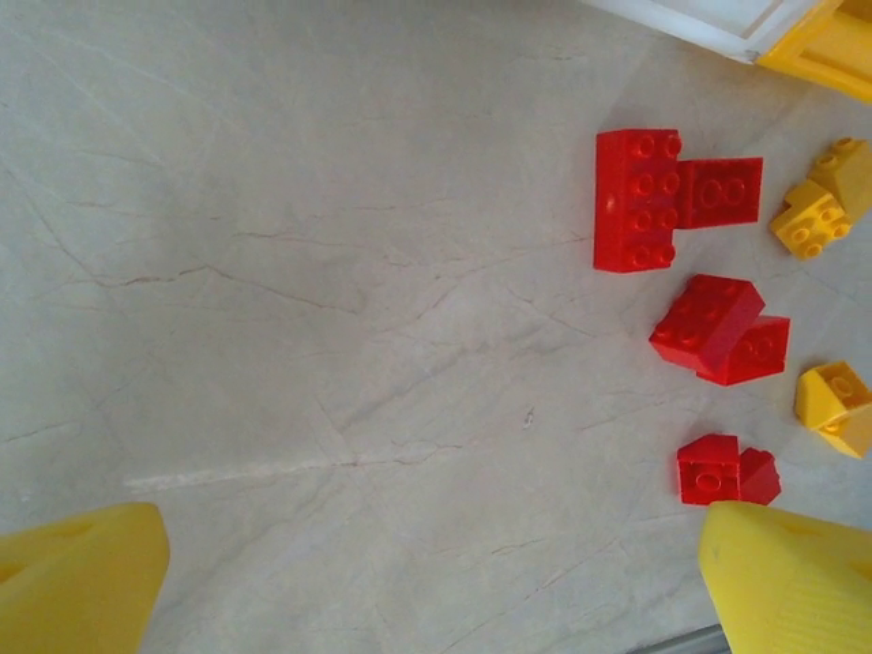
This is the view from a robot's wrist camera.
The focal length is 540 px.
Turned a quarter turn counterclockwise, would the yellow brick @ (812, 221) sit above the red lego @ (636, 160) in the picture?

Yes.

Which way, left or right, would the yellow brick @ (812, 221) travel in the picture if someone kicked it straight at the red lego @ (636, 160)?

Left.

